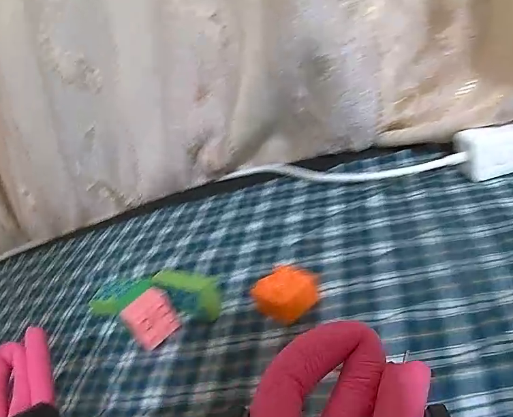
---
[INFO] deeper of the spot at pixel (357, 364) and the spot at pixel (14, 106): the spot at pixel (14, 106)
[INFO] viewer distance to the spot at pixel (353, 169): 44.8 cm
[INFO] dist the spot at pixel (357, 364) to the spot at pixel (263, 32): 36.7 cm
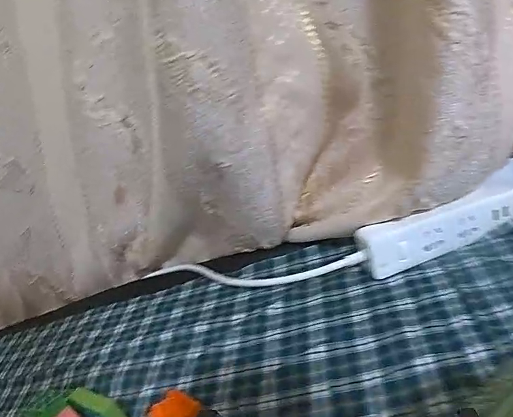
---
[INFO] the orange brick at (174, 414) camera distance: 26.7 cm
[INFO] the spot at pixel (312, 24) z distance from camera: 39.3 cm
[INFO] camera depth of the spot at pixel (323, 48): 40.0 cm
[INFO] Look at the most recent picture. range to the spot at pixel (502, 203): 37.4 cm
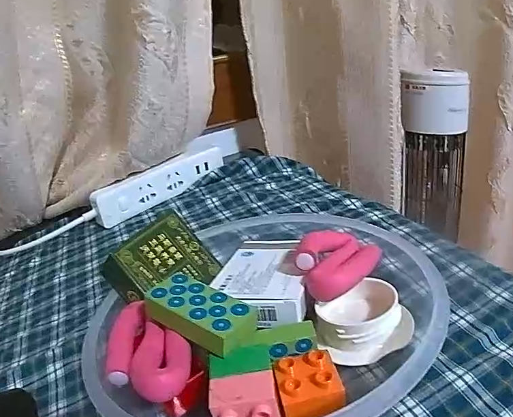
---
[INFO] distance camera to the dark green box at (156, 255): 28.1 cm
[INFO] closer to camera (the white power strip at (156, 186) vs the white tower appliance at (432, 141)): the white power strip
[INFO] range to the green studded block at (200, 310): 21.6 cm
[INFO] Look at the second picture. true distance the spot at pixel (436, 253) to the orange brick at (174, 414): 27.5 cm
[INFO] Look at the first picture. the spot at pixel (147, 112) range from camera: 49.3 cm
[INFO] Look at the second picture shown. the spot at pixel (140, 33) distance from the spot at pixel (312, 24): 17.4 cm
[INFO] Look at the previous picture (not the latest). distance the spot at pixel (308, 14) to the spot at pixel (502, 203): 27.2 cm
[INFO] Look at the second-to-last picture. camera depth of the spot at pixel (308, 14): 39.1 cm
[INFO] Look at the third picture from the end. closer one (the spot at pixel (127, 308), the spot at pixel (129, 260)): the spot at pixel (127, 308)
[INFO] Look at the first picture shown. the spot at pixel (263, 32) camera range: 40.6 cm
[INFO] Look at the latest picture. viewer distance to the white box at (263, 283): 25.7 cm
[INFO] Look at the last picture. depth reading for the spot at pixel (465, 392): 18.4 cm
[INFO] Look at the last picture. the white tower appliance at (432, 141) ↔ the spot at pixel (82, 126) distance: 50.7 cm
